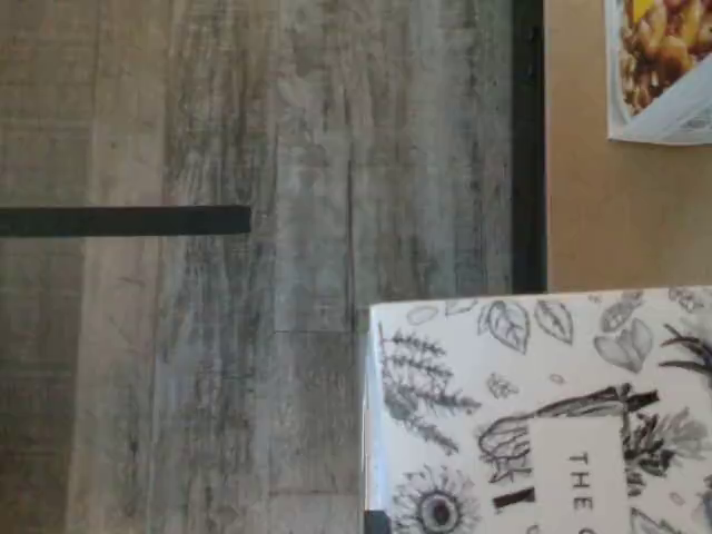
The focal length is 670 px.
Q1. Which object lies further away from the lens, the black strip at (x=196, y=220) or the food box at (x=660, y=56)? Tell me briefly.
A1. That's the black strip.

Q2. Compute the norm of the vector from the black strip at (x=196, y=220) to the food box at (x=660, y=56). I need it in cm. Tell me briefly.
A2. Somewhere around 27.7cm.

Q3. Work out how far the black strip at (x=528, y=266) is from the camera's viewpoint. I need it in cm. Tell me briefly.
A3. The depth is 41.3cm.

